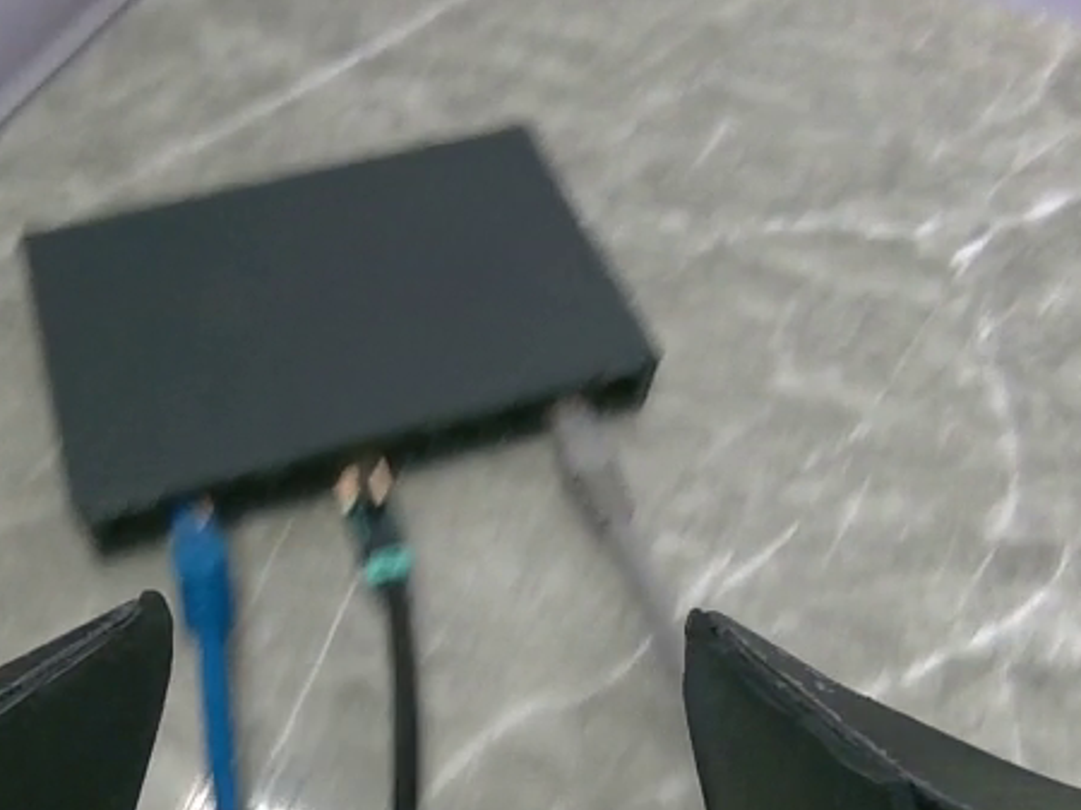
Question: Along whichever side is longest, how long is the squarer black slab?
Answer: 15.4 centimeters

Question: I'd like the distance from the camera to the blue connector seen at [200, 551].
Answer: 22.9 centimeters

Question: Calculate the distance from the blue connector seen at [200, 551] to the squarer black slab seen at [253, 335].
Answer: 6.3 centimeters

